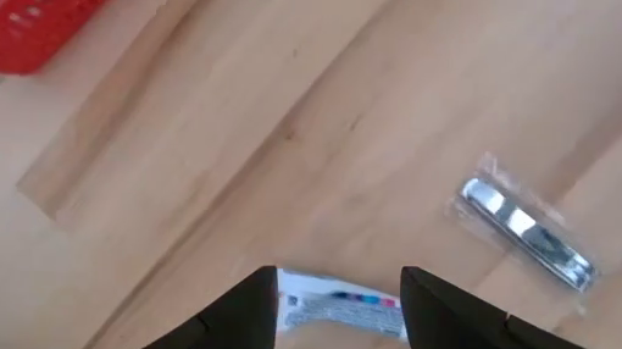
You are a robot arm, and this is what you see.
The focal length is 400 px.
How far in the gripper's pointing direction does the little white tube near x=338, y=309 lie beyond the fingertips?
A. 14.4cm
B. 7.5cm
B.
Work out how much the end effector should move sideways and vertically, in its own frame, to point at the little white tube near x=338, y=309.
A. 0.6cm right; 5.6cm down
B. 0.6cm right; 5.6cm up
A.
